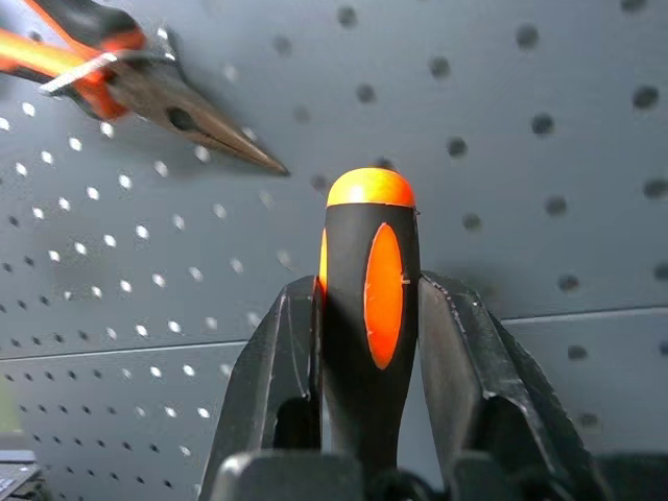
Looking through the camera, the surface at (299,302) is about 0.08m away.
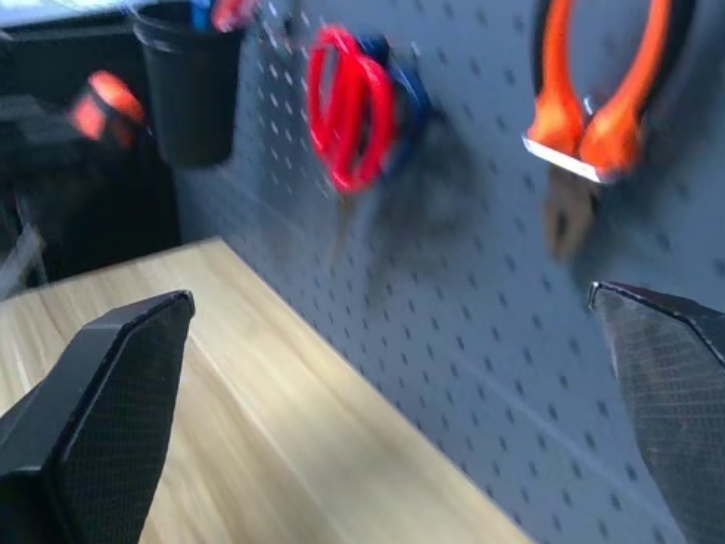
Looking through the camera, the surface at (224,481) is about 0.40m away.
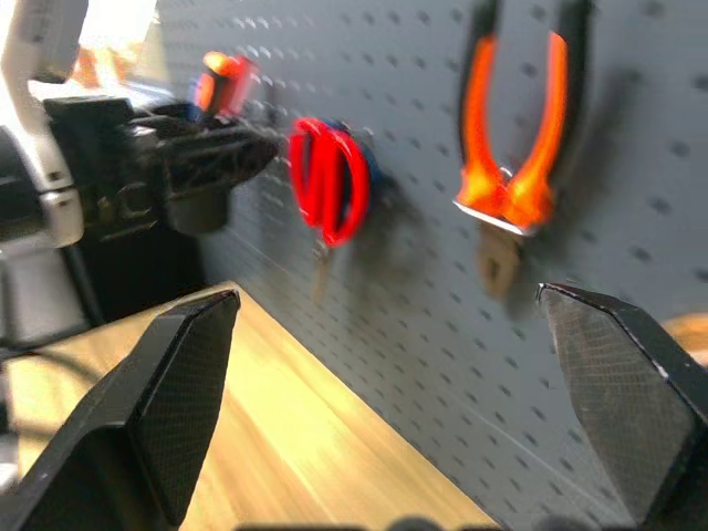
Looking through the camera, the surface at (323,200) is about 0.30m away.
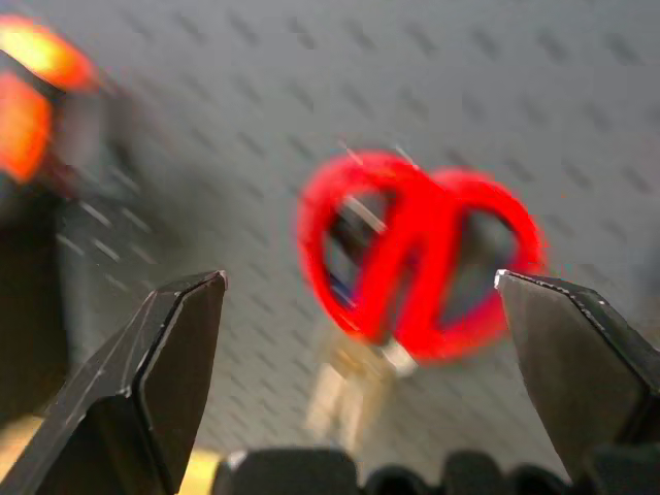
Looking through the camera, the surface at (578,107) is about 0.16m away.
